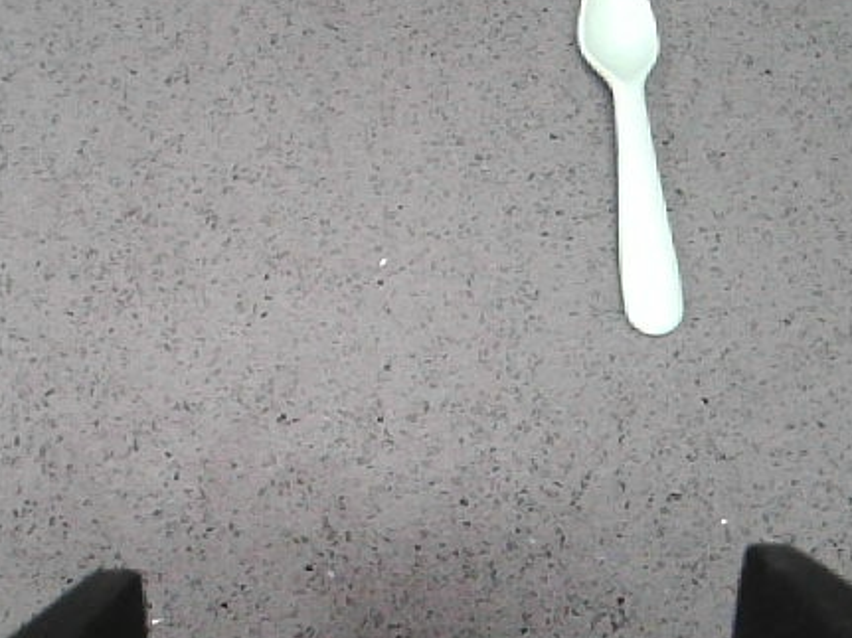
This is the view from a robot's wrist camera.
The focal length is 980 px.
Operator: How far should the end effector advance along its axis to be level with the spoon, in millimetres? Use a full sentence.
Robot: Measured along the approach axis, the fingertips are short of the spoon by 314 mm.
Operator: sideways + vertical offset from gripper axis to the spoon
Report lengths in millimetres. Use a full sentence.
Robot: Aligning the claw with the spoon in the gripper's own frame takes 78 mm right and 51 mm up.
